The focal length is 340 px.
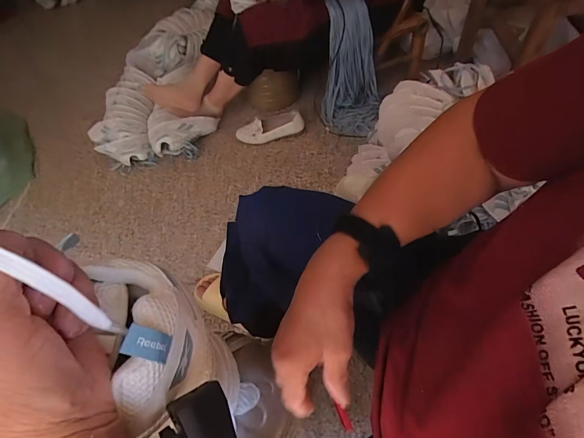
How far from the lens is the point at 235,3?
3.345ft

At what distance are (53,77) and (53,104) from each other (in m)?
0.276

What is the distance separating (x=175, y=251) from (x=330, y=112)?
2.226ft

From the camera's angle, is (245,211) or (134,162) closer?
(245,211)

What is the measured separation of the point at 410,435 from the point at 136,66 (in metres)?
1.500

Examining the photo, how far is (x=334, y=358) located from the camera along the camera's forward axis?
28.2 centimetres

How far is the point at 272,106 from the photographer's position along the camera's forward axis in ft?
4.142

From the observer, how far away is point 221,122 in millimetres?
1270

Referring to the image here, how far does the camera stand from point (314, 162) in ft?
3.645

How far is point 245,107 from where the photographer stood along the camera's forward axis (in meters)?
1.254

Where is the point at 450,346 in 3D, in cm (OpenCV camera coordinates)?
(11.6, 9.4, 25.1)

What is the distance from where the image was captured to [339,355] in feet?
0.925

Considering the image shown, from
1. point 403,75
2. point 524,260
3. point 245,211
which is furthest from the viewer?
point 403,75

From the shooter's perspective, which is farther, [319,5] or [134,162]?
[134,162]

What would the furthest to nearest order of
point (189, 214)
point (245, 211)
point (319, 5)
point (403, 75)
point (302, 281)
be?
point (403, 75), point (189, 214), point (319, 5), point (245, 211), point (302, 281)

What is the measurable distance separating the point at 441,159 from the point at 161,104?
3.640 ft

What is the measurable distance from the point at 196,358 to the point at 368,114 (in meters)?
1.055

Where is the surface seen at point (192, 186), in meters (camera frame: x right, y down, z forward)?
(-0.327, -0.106, 1.121)

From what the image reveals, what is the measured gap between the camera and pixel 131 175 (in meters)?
1.196

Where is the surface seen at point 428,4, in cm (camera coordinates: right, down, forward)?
(47.7, -75.2, 119.9)

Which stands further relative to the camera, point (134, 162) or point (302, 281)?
point (134, 162)

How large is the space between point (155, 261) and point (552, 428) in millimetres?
976

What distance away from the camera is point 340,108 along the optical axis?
1.161 m
